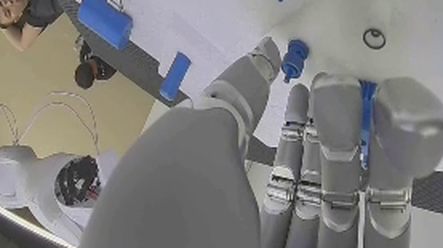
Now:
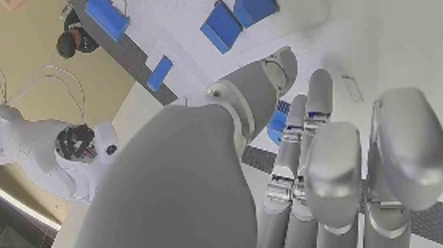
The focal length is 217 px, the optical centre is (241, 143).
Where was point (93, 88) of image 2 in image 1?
[114, 114]
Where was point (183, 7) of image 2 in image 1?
out of view
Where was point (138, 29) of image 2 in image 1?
[143, 28]
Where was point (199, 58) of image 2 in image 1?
[226, 44]
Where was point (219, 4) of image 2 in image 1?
out of view
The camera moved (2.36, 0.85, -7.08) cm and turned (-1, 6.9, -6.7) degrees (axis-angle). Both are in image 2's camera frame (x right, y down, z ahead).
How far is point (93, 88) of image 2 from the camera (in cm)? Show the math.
Same point in image 1: (114, 114)
Lens distortion: too large to triangulate
Depth ~ 192.4 cm
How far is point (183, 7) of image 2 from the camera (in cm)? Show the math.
Same point in image 1: out of view, so can't triangulate
Depth ~ 16.7 cm
